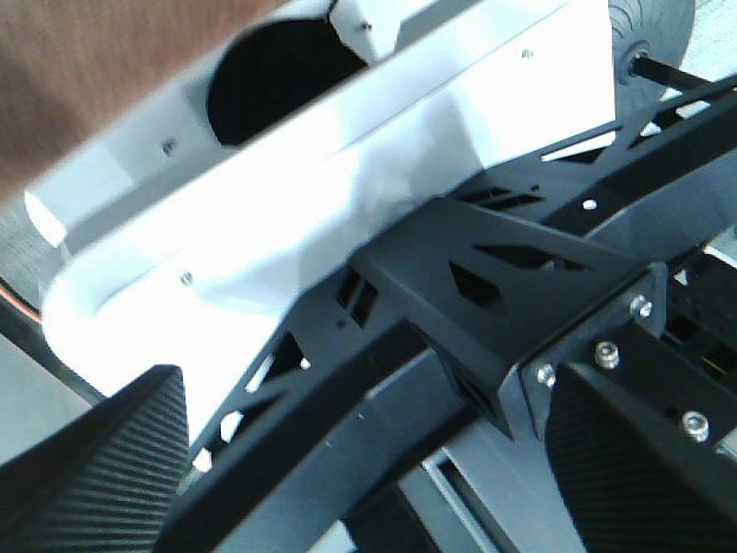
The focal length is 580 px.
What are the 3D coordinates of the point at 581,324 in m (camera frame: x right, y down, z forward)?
(0.084, 0.019, 0.230)

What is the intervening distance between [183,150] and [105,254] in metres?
0.215

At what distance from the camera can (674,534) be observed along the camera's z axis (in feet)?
0.260

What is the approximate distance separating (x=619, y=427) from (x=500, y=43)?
361 mm

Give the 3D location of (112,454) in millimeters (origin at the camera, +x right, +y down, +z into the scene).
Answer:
(-38, 26, 89)

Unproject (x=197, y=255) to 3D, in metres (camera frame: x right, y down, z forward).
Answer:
(-0.114, -0.014, 0.390)

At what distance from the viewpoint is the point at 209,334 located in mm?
429

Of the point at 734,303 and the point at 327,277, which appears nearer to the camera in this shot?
the point at 734,303

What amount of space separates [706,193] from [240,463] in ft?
0.918

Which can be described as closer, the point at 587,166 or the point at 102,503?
the point at 102,503

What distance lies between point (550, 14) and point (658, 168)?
0.514 feet

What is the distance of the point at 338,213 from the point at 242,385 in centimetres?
13.6

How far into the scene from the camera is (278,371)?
369 mm

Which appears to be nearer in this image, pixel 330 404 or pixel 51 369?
pixel 330 404

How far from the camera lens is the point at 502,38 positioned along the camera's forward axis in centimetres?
39.9

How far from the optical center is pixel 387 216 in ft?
1.409

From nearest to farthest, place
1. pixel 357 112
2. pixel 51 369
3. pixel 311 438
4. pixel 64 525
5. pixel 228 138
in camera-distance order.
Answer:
pixel 64 525, pixel 311 438, pixel 357 112, pixel 228 138, pixel 51 369

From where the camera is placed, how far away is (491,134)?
428mm

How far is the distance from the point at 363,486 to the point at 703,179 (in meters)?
0.244

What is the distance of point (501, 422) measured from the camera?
25.9cm

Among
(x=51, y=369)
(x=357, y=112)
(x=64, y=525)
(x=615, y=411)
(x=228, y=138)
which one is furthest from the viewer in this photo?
(x=51, y=369)

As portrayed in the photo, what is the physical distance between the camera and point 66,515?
7.6 centimetres

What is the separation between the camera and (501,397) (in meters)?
0.236
